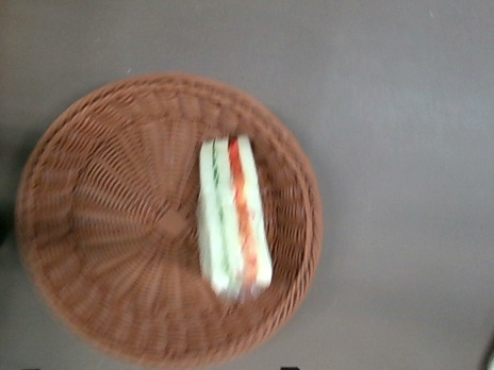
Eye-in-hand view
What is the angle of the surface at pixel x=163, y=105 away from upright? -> 41°
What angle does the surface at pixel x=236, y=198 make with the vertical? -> 48°
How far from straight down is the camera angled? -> 10°
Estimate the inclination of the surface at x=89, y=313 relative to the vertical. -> 41°
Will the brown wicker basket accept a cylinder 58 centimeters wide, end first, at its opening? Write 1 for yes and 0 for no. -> 0
